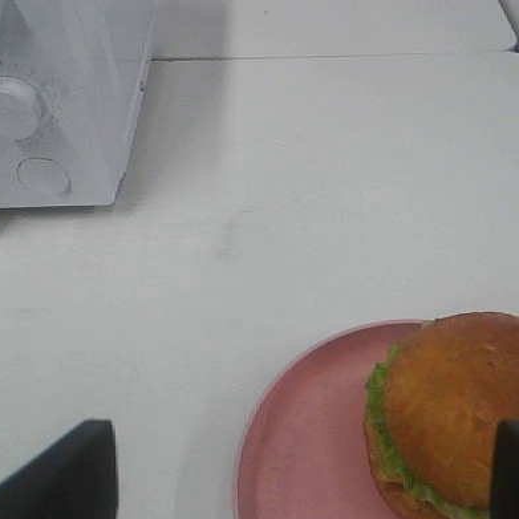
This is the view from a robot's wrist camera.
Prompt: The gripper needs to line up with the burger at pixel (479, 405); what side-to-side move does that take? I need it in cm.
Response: right 7.9

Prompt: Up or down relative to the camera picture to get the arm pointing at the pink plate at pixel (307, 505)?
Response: down

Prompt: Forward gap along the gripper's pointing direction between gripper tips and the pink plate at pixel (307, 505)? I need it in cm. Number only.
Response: 19.7

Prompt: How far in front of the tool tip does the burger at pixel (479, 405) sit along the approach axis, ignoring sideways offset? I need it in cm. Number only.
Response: 15.4

